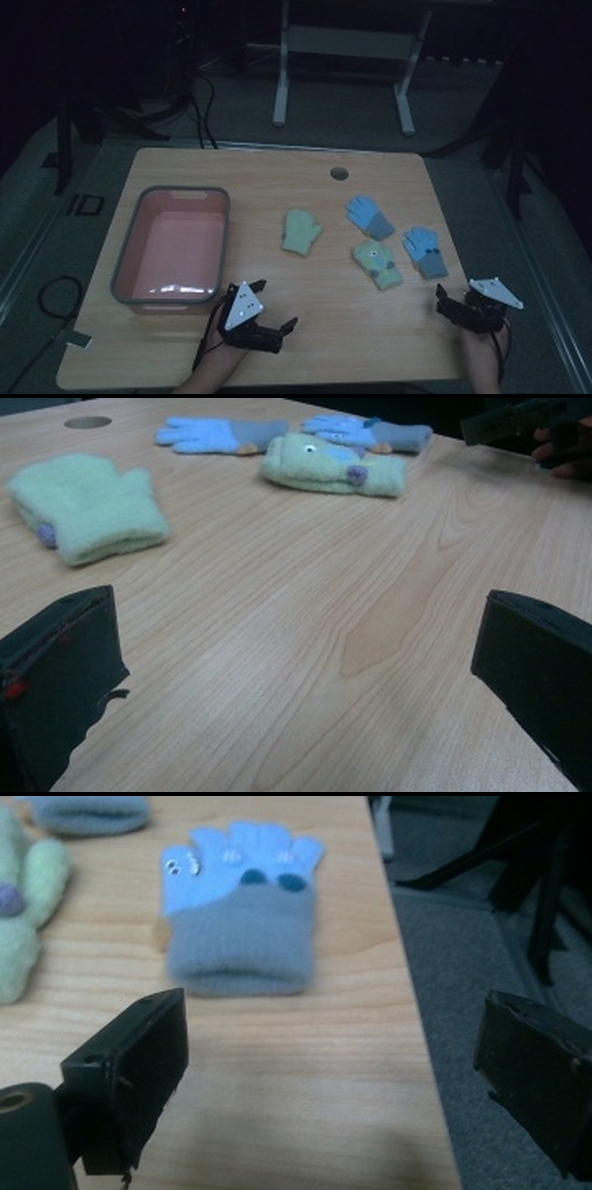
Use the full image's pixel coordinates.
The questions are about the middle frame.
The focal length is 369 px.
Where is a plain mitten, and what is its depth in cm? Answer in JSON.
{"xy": [85, 509], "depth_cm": 22.1}
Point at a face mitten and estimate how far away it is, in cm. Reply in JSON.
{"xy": [330, 464], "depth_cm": 28.3}
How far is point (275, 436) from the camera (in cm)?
34.2
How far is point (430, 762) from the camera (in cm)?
12.8
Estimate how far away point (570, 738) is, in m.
0.066
